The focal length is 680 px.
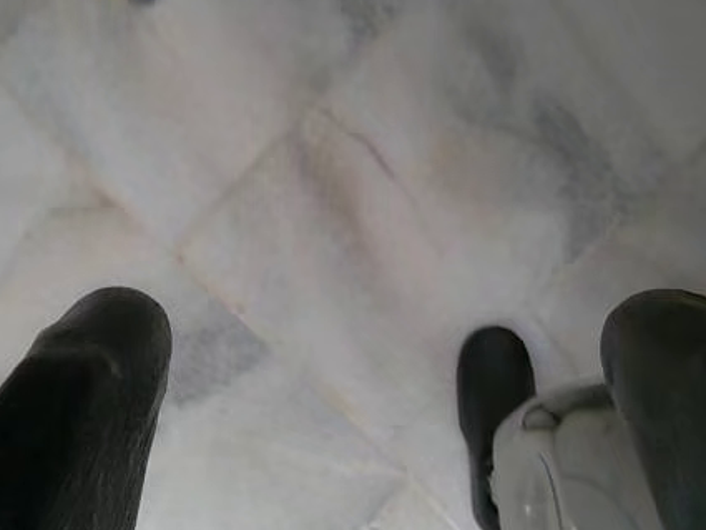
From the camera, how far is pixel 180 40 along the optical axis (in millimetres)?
624

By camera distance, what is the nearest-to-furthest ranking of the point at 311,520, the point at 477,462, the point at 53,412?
1. the point at 53,412
2. the point at 477,462
3. the point at 311,520

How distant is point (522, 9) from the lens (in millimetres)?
606

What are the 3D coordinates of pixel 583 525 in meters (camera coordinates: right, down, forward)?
(0.080, 0.091, 0.232)

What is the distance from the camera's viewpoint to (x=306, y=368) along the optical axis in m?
0.612

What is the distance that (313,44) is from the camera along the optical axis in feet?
2.023

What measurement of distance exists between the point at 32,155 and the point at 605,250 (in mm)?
531

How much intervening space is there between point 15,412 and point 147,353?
0.072 ft

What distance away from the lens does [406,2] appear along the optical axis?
61.3 centimetres

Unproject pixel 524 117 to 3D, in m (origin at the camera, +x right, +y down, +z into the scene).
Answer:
(0.151, -0.130, 0.603)

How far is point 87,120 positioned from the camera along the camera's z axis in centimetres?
62.8

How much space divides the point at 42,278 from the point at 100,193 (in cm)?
9.7

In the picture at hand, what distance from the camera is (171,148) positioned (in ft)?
2.042

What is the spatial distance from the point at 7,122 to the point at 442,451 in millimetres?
507

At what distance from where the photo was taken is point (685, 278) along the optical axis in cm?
59.3

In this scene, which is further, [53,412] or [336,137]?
[336,137]

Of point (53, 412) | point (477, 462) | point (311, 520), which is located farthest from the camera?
point (311, 520)

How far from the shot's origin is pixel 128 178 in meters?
0.625

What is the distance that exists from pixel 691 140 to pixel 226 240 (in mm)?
420

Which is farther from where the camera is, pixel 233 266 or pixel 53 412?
pixel 233 266

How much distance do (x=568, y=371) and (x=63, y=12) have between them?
22.35 inches

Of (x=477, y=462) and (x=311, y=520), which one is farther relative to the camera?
(x=311, y=520)

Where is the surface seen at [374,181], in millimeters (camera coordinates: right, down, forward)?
(19, -74, 610)
